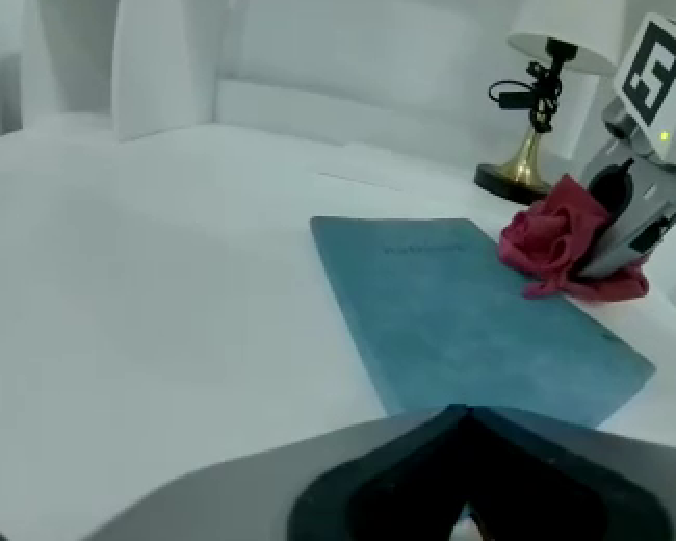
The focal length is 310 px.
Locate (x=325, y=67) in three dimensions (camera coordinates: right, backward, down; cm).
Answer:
(-4.4, -52.7, -36.2)

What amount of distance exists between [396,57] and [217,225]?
449 millimetres

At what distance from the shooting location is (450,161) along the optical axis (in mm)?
518

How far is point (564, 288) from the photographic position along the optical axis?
18.7 centimetres

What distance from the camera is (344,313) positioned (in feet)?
0.54

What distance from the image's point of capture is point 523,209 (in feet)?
1.17

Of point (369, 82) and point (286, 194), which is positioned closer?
point (286, 194)

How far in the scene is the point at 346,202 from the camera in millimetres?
313

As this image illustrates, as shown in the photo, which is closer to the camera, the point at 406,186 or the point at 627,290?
the point at 627,290

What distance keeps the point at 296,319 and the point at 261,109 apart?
1.743ft

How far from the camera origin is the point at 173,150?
0.41 metres

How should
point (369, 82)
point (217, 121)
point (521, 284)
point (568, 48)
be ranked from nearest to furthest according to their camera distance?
point (521, 284), point (568, 48), point (369, 82), point (217, 121)

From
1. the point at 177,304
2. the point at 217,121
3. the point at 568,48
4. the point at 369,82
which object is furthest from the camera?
the point at 217,121

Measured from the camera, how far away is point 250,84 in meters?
0.56

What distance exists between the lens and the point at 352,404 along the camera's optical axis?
0.401 ft

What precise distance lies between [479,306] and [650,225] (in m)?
0.13

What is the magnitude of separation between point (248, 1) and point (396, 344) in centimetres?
67.1

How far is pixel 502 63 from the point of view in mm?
426

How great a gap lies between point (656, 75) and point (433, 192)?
0.29m

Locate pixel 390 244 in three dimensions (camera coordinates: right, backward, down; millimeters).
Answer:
(36, -225, -19)

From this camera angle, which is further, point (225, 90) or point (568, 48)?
point (225, 90)

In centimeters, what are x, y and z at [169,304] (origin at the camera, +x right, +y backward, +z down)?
(-8.7, -16.6, 1.7)

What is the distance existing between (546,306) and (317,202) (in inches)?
8.71
